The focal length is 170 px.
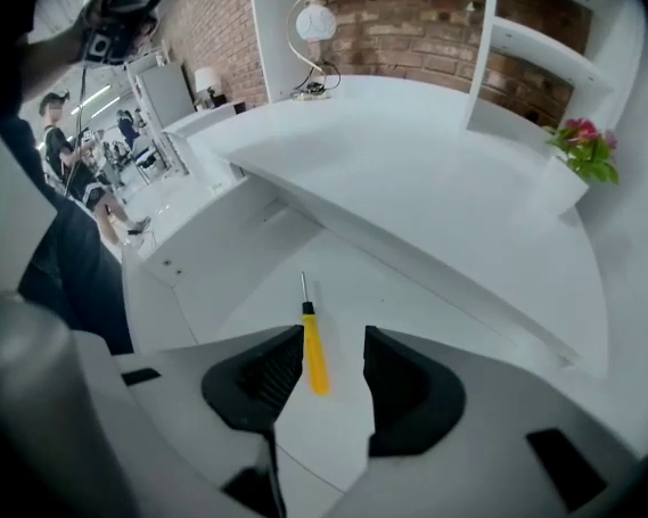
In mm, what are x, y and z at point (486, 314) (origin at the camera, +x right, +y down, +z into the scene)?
(211, 79, 164)

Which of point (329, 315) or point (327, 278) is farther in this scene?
point (327, 278)

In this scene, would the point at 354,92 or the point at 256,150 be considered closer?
the point at 256,150

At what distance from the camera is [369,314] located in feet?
0.721

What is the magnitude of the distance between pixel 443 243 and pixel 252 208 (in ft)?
1.119

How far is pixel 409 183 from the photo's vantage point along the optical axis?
169 mm

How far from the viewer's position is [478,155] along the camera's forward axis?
19.7 centimetres

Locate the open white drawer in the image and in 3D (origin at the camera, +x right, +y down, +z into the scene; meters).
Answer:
(248,287), at (-0.120, 0.046, 0.265)

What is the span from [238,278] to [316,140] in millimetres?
267

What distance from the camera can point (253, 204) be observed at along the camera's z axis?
0.332 m

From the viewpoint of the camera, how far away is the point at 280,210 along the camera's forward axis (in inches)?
13.83

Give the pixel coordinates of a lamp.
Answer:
[313,27]

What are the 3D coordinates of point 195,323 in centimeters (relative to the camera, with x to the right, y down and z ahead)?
(-21.0, 10.7, 24.1)

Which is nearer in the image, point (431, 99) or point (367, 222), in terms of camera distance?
point (367, 222)

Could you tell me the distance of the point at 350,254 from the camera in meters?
0.273

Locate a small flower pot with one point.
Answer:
(583, 144)

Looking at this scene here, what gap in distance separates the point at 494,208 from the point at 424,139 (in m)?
0.184

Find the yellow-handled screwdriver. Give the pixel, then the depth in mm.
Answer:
(313, 355), 193 mm

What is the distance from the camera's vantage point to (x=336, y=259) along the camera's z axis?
27.2cm

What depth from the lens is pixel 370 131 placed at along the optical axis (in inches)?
10.22

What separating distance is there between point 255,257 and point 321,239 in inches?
4.73
